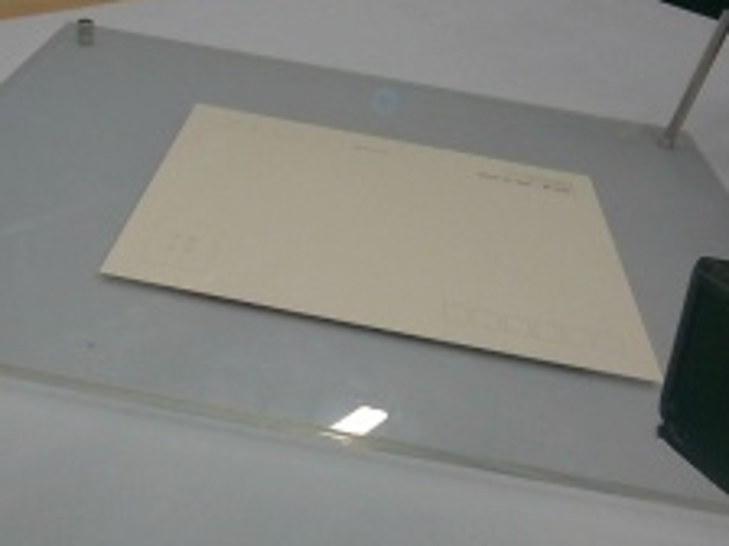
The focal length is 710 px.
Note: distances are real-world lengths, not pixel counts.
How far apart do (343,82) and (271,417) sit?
0.239m

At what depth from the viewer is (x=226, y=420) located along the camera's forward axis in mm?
187

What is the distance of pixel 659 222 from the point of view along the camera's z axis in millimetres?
322

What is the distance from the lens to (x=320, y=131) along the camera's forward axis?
0.332 meters

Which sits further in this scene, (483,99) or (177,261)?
(483,99)

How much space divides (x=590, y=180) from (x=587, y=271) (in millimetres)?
77

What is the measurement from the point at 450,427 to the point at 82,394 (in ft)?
0.337

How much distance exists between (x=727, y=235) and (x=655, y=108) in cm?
13.6

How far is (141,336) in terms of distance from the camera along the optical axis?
0.204 m

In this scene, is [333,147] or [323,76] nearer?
[333,147]

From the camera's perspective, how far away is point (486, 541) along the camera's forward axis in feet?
0.578

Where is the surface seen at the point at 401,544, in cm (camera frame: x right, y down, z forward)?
(0.9, 6.6, 17.0)

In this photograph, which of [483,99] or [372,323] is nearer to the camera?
[372,323]

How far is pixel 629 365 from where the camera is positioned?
0.784 feet

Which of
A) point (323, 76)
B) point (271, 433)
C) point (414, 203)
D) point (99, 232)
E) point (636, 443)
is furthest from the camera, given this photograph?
point (323, 76)

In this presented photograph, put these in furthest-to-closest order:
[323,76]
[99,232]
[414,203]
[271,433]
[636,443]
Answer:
1. [323,76]
2. [414,203]
3. [99,232]
4. [636,443]
5. [271,433]

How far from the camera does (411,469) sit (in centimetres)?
18.8

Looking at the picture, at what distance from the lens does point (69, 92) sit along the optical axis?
1.045 feet

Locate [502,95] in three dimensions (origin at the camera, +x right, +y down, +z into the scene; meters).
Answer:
(0.074, -0.097, 0.408)

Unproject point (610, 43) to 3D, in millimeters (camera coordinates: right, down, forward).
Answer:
(167, -158, 525)

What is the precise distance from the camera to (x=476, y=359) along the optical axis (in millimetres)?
228

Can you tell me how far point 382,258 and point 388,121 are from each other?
0.117 m

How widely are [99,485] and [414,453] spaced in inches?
3.27
